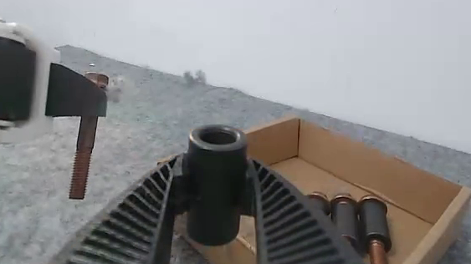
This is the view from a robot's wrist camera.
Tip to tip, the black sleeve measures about 3.8 centimeters.
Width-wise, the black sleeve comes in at 1.8 centimeters.
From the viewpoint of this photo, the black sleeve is 11.1 centimeters away.
